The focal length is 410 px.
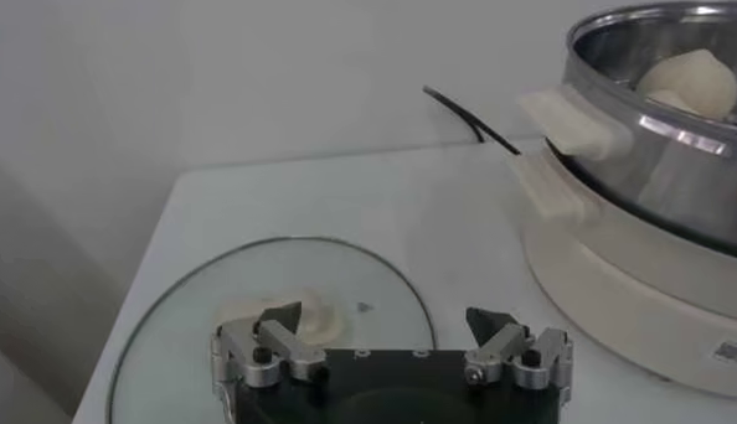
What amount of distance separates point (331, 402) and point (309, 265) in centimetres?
30.4

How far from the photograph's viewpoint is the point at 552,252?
37.9 cm

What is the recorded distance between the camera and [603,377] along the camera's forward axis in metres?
0.34

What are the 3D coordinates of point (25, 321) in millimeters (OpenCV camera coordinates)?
(-630, 201, 732)

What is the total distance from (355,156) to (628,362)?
0.41 m

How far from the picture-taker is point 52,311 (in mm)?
726

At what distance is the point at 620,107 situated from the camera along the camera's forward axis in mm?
266

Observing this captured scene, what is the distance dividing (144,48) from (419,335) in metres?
0.46

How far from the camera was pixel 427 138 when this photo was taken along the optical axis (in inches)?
24.11

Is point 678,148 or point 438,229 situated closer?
point 678,148

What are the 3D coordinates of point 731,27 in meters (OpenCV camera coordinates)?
(0.340, -0.172, 0.386)

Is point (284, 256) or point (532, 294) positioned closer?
point (532, 294)

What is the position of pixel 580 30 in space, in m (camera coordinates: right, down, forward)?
(0.183, -0.157, 0.353)

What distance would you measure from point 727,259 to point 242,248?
416mm

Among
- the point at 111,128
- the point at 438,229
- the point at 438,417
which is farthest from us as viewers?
the point at 111,128

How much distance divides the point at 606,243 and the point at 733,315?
8.7 centimetres

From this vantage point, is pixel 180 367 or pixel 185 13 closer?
pixel 180 367

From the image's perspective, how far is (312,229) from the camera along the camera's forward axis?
1.590 ft

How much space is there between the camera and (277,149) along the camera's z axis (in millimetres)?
591

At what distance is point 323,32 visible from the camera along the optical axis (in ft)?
1.65

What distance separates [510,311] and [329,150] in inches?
13.46

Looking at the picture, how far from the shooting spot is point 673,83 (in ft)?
1.18

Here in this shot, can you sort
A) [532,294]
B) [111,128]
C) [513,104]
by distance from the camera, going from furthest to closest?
1. [513,104]
2. [111,128]
3. [532,294]
